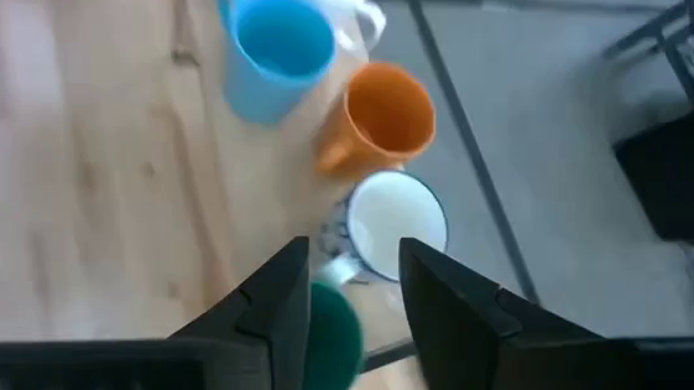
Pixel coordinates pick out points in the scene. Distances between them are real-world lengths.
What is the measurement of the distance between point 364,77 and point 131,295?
1.094ft

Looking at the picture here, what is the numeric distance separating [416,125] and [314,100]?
0.393ft

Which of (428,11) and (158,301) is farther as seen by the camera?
(428,11)

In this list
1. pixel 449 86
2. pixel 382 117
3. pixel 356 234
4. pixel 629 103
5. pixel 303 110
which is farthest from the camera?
pixel 629 103

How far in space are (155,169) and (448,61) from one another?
5.838 ft

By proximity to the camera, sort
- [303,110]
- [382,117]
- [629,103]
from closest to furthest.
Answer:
[382,117] < [303,110] < [629,103]

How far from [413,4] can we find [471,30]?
356 mm

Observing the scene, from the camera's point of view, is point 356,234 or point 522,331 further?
point 356,234

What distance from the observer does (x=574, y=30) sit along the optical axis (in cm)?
253.0

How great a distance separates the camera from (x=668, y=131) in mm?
2038

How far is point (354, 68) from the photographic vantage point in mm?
450

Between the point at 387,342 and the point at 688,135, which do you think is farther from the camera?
the point at 688,135

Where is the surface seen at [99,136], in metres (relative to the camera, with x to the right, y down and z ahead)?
(-0.289, -0.068, 0.450)

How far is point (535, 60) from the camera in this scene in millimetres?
2259

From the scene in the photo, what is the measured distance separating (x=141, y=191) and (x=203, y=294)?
0.457ft

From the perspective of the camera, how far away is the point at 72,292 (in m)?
0.399

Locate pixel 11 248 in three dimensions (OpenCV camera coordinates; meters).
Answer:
(-0.339, 0.054, 0.386)

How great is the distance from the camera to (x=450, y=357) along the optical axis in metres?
0.078

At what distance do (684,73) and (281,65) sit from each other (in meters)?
3.101

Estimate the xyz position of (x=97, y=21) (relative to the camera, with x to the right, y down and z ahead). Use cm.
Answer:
(-31.7, -22.0, 48.4)

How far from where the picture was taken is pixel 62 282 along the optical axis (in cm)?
39.7

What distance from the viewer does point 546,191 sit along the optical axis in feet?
6.517

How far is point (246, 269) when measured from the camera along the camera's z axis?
0.343m
